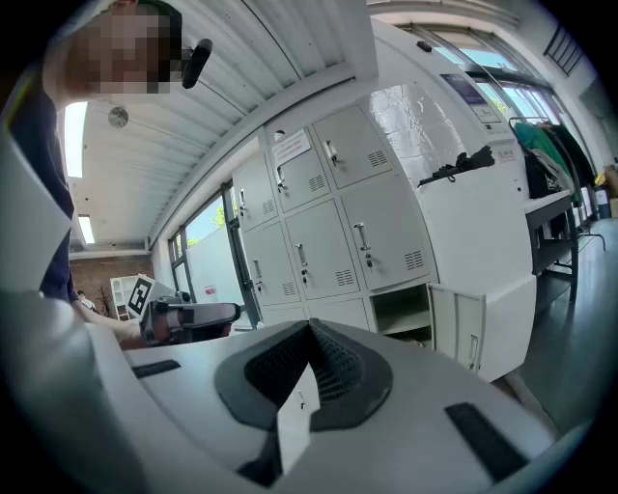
Guess how far the spot at (208, 195) is from the lens. [centimeters] A rough figure will do.
Answer:
206
Guess how far the spot at (428, 168) is from the lens. [centimeters] A rough figure will do.
Answer:
51
Guess how far the spot at (251, 118) is from the lens. [centimeters] A rough figure will do.
Answer:
126
Guess how far the spot at (322, 141) is from the lens. [centimeters] A rough figure will do.
Answer:
63
